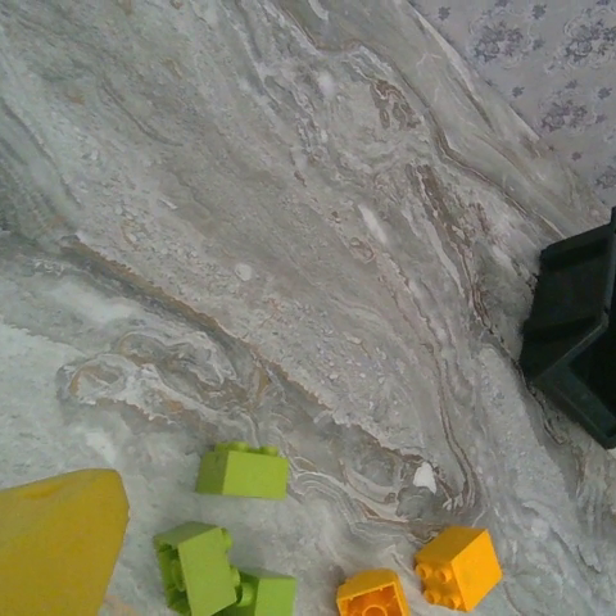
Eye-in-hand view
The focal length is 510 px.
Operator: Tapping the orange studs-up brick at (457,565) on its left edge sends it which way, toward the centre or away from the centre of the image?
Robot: away from the centre
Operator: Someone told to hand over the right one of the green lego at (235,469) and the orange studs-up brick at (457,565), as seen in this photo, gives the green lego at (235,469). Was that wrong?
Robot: yes
